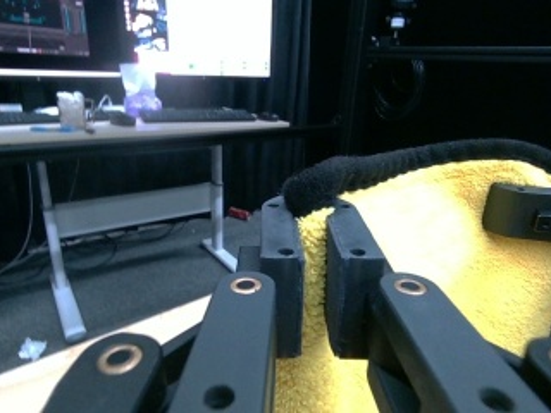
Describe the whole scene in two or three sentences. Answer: A dark robot gripper is closed around a fluffy yellow cloth with a black edge. Behind it is a desk with pale metal legs, holding lit screens, a keyboard and some small items. The floor is grey and the background is mostly dark, with black curtains.
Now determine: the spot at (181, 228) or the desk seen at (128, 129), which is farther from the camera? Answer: spot at (181, 228)
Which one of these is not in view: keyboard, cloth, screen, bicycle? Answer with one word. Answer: Bicycle
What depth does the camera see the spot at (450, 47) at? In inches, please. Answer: 45.0
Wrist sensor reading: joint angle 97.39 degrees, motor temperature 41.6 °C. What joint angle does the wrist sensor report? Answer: 97.39 degrees
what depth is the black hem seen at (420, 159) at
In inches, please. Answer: 6.3
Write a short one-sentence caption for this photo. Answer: A robot gripper pinches a yellow cloth with a black edge in front of a computer desk.
